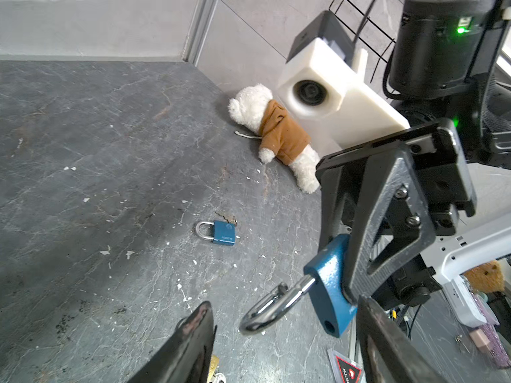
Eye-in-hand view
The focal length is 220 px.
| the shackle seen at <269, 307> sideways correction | 0.3 inches left |
